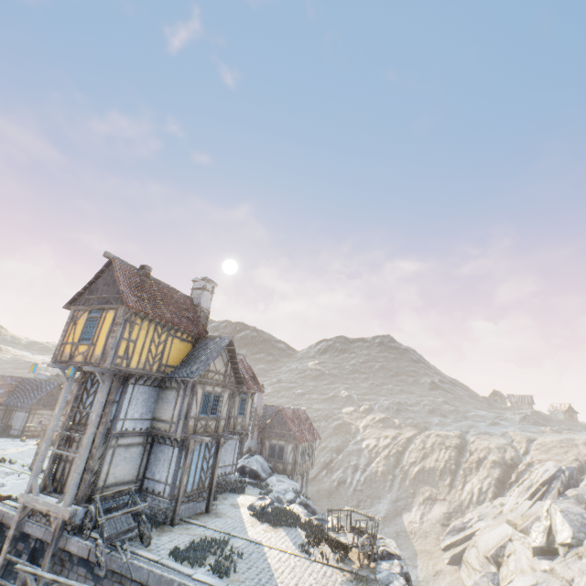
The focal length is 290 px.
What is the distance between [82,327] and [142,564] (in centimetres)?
1084

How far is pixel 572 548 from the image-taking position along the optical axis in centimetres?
2388

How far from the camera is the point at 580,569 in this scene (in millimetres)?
20703

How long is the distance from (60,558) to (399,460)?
54.5m

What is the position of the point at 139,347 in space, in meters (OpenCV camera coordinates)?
(-8.14, 2.89, 15.55)

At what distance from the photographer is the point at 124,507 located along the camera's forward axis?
13570mm

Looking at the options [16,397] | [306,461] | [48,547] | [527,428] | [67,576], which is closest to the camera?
[67,576]

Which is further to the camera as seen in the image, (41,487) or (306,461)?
(306,461)

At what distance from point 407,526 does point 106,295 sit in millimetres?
46559

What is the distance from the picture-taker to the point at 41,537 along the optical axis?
12.8 metres

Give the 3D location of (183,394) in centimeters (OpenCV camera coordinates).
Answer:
(-616, 570, 1650)

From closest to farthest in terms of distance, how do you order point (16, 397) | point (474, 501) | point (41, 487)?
point (41, 487) < point (16, 397) < point (474, 501)

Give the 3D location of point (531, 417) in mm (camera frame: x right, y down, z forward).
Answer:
(59834, 31352, 73500)

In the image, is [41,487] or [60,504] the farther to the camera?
[41,487]

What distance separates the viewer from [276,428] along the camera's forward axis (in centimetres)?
2991

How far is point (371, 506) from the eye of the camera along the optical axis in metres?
43.5

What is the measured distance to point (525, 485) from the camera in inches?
1374

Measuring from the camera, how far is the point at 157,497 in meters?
15.4

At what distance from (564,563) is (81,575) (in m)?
33.5

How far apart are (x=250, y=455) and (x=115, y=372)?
1809cm

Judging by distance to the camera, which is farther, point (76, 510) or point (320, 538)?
point (320, 538)

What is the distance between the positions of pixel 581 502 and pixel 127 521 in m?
39.1

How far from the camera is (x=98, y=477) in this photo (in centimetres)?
1385
